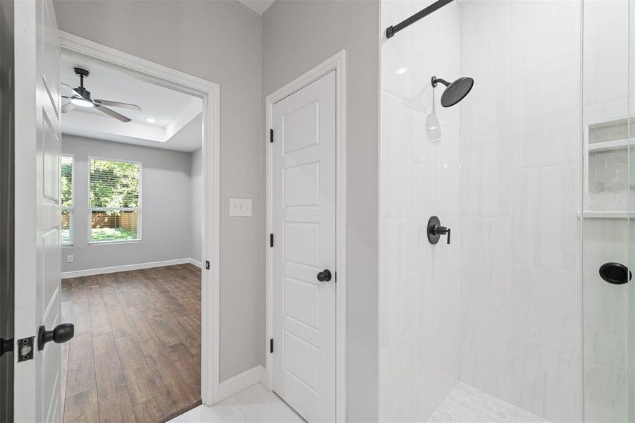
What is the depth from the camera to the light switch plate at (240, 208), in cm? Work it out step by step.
Edge pixels: (228, 207), (252, 207)
True span across the view ≈ 17.3 cm
Apparent span = 252 − 228 = 24 px
Focal length ≈ 260 px
Depth = focal length × true span ÷ apparent span = 260 × 17.3 ÷ 24 = 187.4 cm
